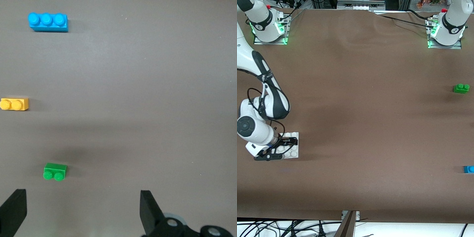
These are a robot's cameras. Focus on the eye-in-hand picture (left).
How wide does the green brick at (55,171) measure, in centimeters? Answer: The green brick at (55,171): about 6.3 cm.
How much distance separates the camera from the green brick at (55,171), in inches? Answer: The camera is 22.1 in from the green brick at (55,171).
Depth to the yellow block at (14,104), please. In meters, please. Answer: The depth is 0.510 m.
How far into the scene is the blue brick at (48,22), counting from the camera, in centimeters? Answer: Close to 47.0 cm.
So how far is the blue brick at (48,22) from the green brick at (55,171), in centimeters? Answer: approx 40.1 cm
